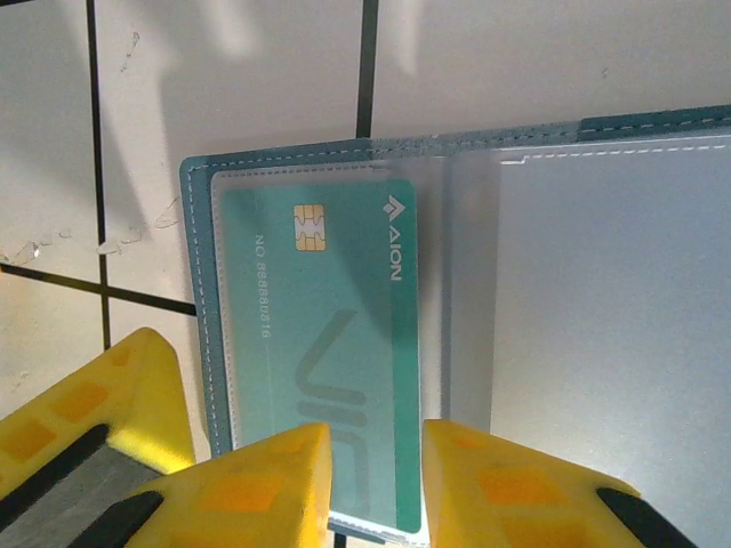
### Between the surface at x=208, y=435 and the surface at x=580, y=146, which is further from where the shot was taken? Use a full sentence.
Between the surface at x=208, y=435 and the surface at x=580, y=146, the one that lies farther from the camera is the surface at x=208, y=435.

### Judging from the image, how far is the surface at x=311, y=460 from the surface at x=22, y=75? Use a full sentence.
The surface at x=311, y=460 and the surface at x=22, y=75 are 180 millimeters apart.

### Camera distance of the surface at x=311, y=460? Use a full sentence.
By my estimate, the surface at x=311, y=460 is 73 millimeters from the camera.

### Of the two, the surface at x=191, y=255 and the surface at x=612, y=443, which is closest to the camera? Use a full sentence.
The surface at x=191, y=255 and the surface at x=612, y=443 differ in depth, and the closer of them is the surface at x=612, y=443.

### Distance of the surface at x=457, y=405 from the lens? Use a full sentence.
In this image, the depth of the surface at x=457, y=405 is roughly 105 millimeters.

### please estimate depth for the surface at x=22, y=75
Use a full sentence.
The distance between the lens and the surface at x=22, y=75 is 163 millimeters.

